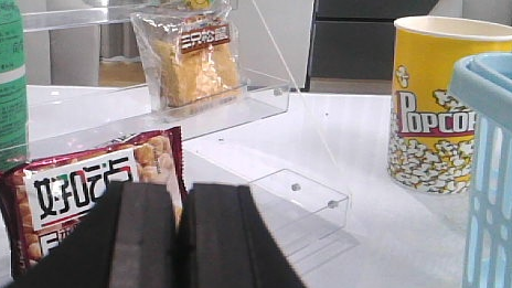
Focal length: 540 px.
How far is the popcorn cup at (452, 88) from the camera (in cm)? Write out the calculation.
Real size: about 19.9 cm
Edges: (445, 194), (458, 18)
Apparent size = sqrt((458 - 445)^2 + (194 - 18)^2) = 176 px
Depth = focal length * real size / apparent size = 540 * 19.9 / 176 = 61.1 cm
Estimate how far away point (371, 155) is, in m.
0.692
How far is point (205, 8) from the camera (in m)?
0.514
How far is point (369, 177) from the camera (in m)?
0.632
